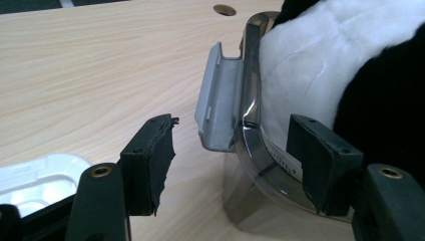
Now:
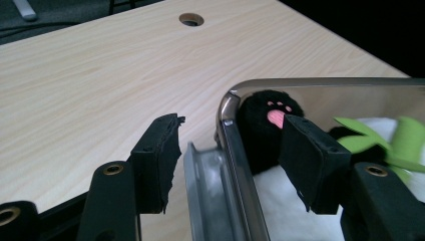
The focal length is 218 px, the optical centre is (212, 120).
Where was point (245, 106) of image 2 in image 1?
moved
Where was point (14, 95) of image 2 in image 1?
[63, 48]
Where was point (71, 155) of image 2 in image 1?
[108, 101]
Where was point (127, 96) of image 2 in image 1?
[162, 63]
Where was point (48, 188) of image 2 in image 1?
[85, 124]
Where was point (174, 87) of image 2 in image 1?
[205, 61]
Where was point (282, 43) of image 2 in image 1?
hidden
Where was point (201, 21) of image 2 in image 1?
[233, 13]
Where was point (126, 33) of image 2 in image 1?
[165, 13]
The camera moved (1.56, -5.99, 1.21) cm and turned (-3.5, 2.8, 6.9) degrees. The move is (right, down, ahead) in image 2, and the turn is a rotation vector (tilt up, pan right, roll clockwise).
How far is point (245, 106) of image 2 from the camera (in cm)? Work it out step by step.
Match in image 1: it moved, so can't triangulate
Estimated depth ≈ 15.5 cm
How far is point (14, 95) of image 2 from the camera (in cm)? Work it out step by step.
Match in image 1: (63, 48)
Lens distortion: small
With the camera's turn undone = (63, 48) rotated by (3.5, -2.8, -6.9) degrees = (35, 50)
Disparity in y = 50 - 95 = -45 px
Pixels from centre = 50 - 120 = -70 px
Depth = (focal length × move down - pixels from centre × move ahead) / disparity = (218 × (-5.99) - (-70) × 1.21) / (-45) = (-1305.82 - (-84.7)) / (-45) = -1221.12 / (-45) = 27.1 cm
